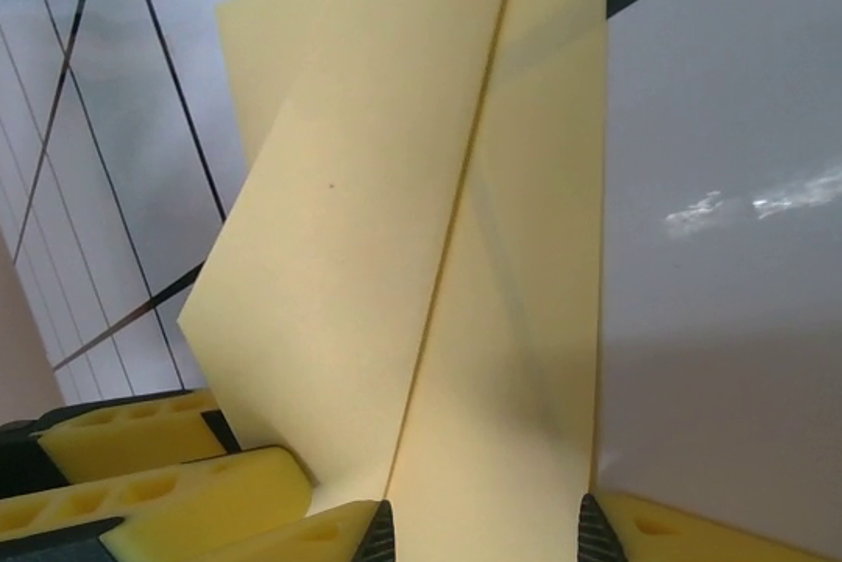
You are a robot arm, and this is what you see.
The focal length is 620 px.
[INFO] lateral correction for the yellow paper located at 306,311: Left: 3 cm.
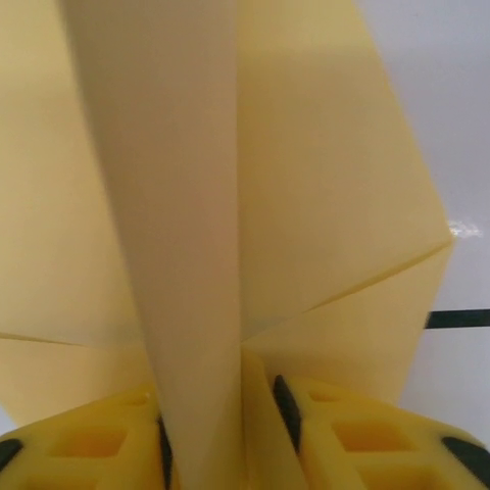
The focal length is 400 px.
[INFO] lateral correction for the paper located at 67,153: Left: 4 cm.
